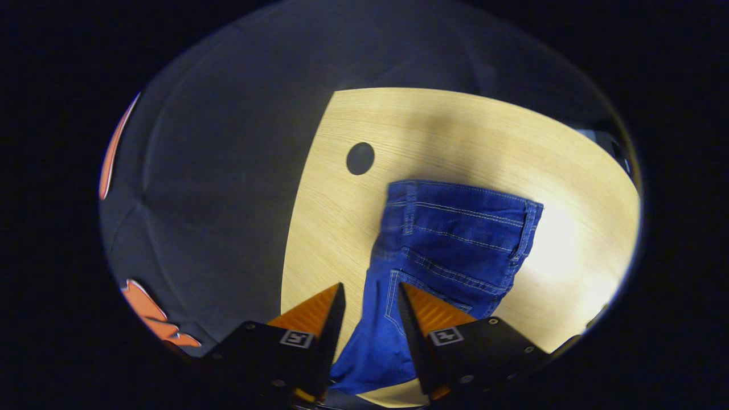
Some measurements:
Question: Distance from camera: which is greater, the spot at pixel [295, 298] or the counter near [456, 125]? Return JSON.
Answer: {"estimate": "spot at pixel [295, 298]"}

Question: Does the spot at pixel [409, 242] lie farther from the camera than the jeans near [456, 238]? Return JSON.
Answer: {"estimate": true}

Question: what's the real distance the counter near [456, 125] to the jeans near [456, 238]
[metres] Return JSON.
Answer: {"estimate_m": 0.154}

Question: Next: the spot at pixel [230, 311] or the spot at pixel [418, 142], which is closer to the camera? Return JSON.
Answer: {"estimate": "spot at pixel [418, 142]"}

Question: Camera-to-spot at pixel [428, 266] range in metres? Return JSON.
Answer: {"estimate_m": 0.195}

